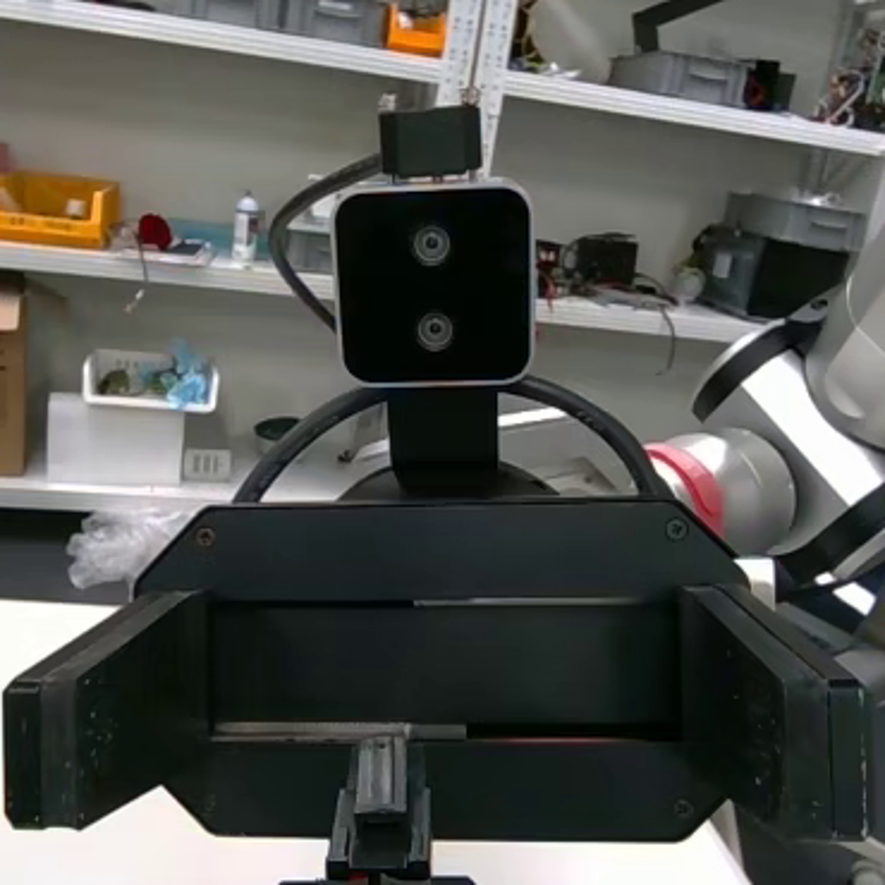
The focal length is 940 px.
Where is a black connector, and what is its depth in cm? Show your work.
Pixel: (448, 139)
Edges: (380, 146), (478, 139)
Size in the image = √((478 - 380)² + (146 - 139)²) = 98 px
True size ≈ 2.1 cm
Depth = focal length · true size / size in the image = 940 · 2.1 / 98 = 20.1 cm
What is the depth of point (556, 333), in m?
2.92
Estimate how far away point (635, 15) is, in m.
2.66
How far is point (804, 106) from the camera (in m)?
2.88
